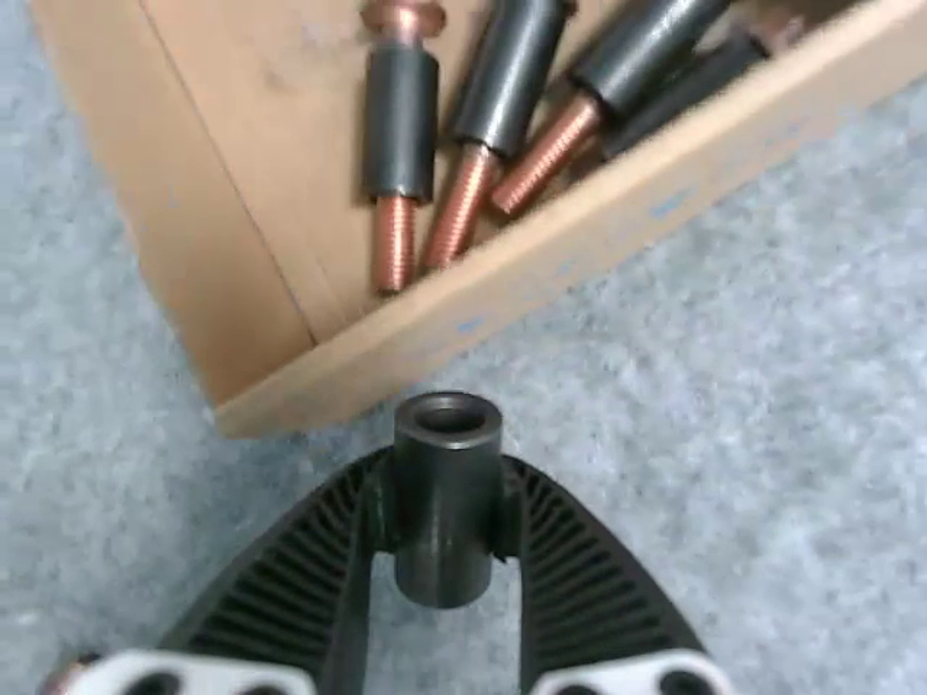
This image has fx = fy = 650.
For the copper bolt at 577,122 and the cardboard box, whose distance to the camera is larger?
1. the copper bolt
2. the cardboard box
2
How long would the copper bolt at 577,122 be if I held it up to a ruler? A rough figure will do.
3 cm.
